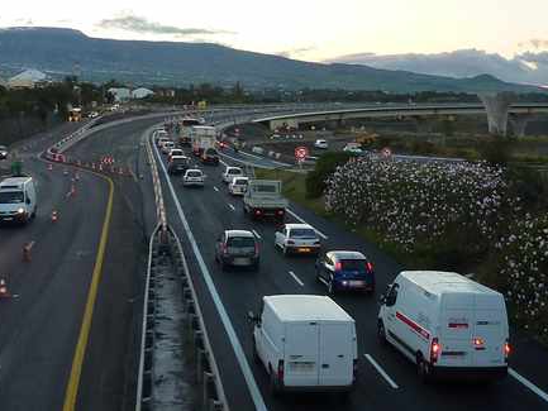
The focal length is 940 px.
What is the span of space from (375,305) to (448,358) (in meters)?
9.98

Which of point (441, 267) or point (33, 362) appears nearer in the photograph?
point (33, 362)

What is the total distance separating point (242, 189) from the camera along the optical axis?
62392mm

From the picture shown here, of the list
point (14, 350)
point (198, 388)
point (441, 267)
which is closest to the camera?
point (198, 388)

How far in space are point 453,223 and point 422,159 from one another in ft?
82.3

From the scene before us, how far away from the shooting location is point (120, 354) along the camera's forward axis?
21412 millimetres

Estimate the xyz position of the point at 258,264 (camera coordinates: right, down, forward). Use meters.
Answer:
(-0.58, 2.28, 36.09)

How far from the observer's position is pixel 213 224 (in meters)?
49.3

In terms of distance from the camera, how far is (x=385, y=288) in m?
32.3

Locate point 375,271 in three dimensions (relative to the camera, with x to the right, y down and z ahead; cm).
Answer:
(385, 250, 3587)

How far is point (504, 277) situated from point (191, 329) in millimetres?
11880

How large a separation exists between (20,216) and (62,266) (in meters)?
11.6

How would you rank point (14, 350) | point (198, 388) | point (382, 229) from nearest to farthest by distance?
point (198, 388)
point (14, 350)
point (382, 229)

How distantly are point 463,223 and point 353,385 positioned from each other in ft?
62.9

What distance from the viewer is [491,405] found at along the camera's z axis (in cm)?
1889

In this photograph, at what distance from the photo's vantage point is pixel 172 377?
19.1m

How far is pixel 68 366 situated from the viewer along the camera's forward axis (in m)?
20.4

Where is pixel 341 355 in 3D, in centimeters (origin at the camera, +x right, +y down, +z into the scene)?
(127, 284, 1779)

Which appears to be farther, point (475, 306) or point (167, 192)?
point (167, 192)

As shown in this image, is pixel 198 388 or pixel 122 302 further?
pixel 122 302

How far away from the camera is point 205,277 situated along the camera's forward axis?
110ft

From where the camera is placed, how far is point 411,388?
65.1 ft

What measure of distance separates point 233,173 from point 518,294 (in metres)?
43.7
